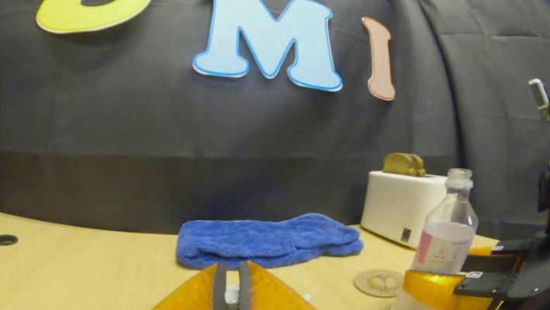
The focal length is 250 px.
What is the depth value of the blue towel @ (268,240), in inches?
17.4 in.
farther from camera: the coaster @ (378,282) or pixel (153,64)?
Pixel (153,64).
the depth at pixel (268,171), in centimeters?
56.0 cm.
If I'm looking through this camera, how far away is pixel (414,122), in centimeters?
77.3 cm.
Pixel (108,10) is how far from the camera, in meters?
0.376 m.
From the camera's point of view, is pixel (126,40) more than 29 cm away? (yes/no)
Yes.
